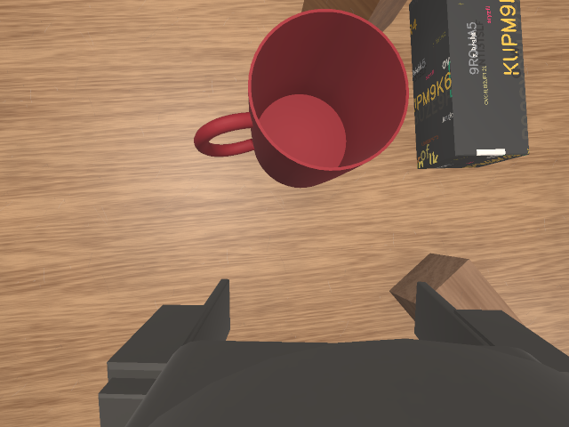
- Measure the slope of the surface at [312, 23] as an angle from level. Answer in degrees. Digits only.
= 90
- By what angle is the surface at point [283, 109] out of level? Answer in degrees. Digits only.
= 0
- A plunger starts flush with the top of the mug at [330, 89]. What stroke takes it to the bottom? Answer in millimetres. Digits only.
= 119
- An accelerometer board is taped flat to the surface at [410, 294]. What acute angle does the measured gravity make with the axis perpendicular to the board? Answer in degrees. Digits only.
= 90
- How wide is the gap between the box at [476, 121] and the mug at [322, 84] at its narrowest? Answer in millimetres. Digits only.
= 65
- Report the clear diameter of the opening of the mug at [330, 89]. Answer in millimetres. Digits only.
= 91
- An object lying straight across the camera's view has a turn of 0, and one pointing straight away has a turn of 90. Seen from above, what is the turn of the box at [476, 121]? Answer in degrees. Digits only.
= 88
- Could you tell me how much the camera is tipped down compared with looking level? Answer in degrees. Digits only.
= 84
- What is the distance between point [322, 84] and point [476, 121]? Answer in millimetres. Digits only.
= 126
